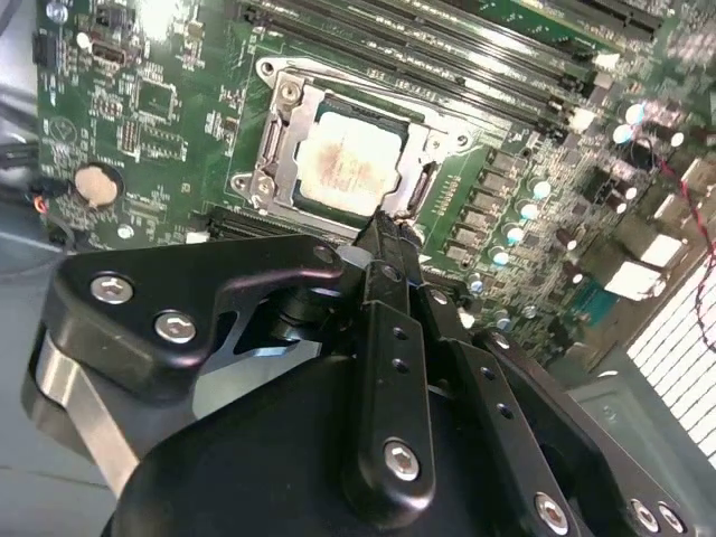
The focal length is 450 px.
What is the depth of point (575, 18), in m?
0.18
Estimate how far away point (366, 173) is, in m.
0.21
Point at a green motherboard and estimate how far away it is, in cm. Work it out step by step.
Location: (510, 125)
Edges: (54, 179), (702, 179)
Size in pixels = 702 - 54 = 648 px
Physical size ≈ 30.9 cm
Distance from the camera = focal length * physical size / size in pixels = 450 * 30.9 / 648 = 21.5 cm
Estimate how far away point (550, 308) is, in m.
0.26
